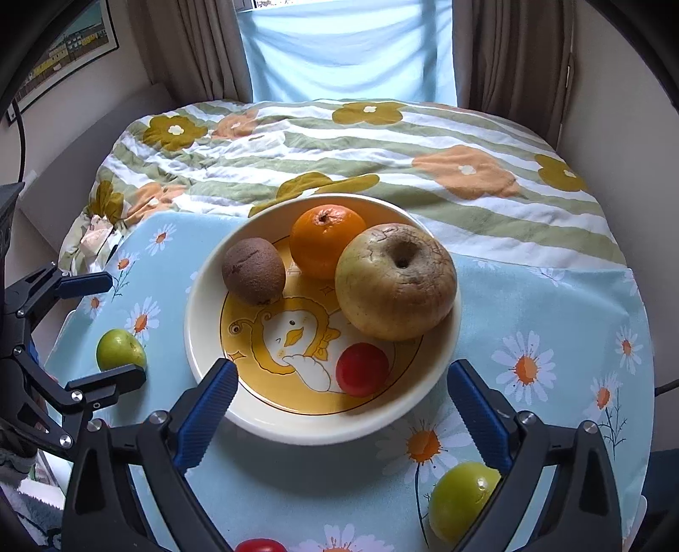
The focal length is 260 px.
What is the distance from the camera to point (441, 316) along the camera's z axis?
0.443 feet

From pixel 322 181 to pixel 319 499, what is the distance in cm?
60.5

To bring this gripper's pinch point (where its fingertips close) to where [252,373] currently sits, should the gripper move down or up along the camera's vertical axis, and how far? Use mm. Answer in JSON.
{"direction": "down", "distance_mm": 23}

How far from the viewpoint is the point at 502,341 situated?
0.168 meters

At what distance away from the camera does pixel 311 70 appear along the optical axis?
100.4 centimetres

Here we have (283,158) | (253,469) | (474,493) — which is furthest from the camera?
(283,158)

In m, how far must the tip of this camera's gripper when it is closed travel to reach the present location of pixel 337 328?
0.056

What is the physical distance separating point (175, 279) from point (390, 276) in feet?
0.760

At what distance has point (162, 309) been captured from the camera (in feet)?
0.730

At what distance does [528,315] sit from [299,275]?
19.6cm

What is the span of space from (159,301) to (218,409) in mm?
207

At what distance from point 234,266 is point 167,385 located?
122 mm

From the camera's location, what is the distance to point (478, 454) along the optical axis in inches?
5.07

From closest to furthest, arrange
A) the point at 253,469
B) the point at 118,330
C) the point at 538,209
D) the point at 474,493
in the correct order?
the point at 474,493
the point at 253,469
the point at 118,330
the point at 538,209

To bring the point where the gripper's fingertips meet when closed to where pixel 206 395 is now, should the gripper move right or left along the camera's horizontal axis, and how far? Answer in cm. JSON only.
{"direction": "left", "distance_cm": 4.9}

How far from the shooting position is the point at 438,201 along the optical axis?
0.504 meters

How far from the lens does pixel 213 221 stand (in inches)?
11.18

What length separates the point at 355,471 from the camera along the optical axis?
136 mm

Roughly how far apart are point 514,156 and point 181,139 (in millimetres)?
1273

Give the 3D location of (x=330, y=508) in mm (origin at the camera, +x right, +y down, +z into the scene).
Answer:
(-6, 139, 123)

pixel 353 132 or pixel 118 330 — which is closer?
pixel 118 330

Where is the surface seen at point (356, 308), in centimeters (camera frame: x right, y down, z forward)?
(0.9, 1.0, 13.9)

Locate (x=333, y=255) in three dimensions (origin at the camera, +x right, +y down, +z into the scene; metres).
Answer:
(-0.005, -0.023, 0.174)

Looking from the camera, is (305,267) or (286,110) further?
(286,110)

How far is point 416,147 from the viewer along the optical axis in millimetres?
644

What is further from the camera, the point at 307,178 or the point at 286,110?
the point at 286,110

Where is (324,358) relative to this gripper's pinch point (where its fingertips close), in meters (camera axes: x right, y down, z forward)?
(-0.012, 0.010, 0.045)
